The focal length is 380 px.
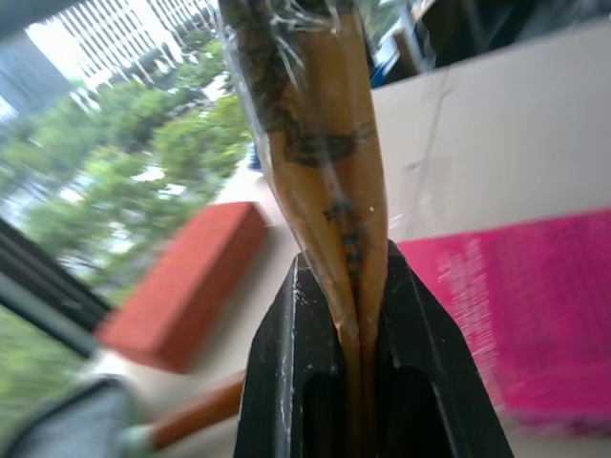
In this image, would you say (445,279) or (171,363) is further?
(171,363)

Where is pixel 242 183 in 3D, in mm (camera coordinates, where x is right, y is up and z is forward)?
(-115, 85, 684)

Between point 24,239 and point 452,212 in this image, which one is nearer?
point 452,212

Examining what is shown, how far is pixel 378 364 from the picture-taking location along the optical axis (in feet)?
0.20

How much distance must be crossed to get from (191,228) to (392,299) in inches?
19.60

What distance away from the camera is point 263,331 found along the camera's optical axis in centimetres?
6.4

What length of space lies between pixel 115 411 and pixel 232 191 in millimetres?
406

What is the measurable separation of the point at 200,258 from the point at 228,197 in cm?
22.9

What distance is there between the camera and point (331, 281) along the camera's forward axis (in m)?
0.06

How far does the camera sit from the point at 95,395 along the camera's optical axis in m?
0.39

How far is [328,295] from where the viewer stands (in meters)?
0.06

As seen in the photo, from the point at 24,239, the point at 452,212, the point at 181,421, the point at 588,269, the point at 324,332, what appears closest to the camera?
the point at 324,332

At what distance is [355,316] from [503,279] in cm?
26.5

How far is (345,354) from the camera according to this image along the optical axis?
6.1 cm

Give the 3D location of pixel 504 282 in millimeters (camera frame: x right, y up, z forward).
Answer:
(150, -40, 281)

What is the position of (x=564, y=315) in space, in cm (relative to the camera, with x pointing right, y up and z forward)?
(17.0, -5.6, 24.4)

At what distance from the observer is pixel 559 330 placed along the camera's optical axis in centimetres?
23.9

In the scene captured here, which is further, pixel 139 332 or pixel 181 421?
pixel 139 332

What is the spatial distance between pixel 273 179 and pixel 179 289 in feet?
1.33

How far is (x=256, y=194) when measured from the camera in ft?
2.08

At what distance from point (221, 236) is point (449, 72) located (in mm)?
455

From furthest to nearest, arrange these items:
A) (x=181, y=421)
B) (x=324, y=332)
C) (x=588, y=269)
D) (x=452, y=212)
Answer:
1. (x=452, y=212)
2. (x=181, y=421)
3. (x=588, y=269)
4. (x=324, y=332)

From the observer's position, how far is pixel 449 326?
2.46 inches
